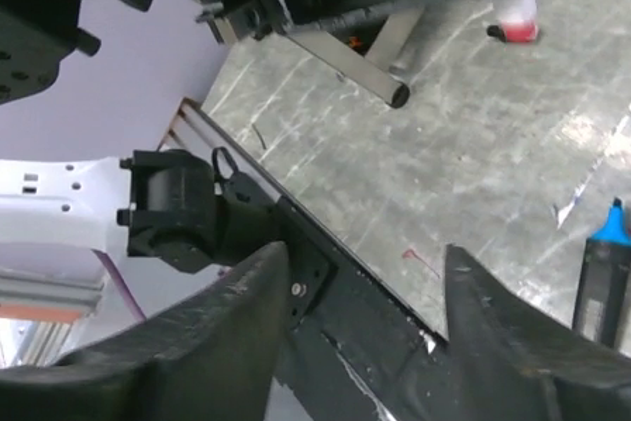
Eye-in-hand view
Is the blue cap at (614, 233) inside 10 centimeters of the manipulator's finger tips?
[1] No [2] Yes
1
